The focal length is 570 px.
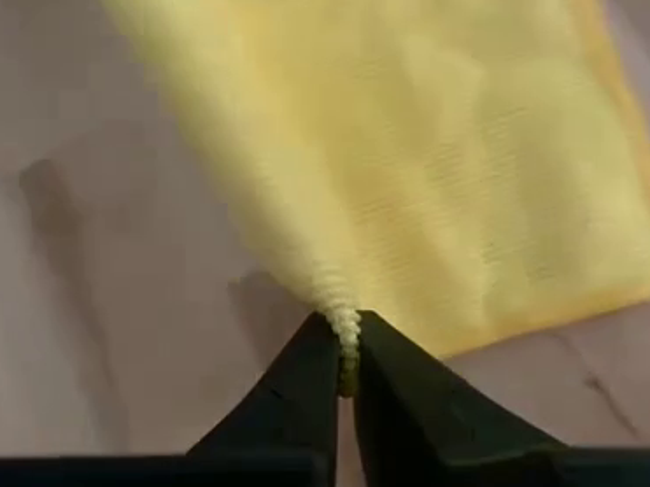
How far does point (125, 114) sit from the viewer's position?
0.540 feet

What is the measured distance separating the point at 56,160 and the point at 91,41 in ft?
0.126

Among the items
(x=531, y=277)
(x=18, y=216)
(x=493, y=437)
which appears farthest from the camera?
(x=18, y=216)

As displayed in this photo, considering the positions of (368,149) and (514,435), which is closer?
(514,435)

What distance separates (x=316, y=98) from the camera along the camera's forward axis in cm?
14.3

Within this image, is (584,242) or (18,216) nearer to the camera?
(584,242)

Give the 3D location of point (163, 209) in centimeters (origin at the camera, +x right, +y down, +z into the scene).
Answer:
(-4.6, -1.0, 15.9)

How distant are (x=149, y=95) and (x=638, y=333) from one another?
14.7 cm

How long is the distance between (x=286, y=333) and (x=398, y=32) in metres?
0.084

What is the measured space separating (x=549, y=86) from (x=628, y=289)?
0.178ft

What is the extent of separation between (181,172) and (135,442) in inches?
2.98

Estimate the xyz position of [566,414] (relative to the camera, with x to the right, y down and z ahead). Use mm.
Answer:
(59, 42, 143)

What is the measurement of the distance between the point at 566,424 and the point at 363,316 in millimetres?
72

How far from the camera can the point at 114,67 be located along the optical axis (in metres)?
0.167

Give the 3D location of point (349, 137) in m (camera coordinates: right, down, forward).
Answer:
(0.006, -0.027, 0.143)

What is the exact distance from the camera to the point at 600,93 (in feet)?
0.481

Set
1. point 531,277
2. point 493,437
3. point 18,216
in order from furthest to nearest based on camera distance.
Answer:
point 18,216
point 531,277
point 493,437

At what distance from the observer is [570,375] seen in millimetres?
144

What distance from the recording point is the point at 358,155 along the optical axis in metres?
0.143

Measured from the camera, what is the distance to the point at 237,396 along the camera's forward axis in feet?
0.492

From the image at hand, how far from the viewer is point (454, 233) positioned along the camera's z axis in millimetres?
142

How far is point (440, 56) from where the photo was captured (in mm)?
147
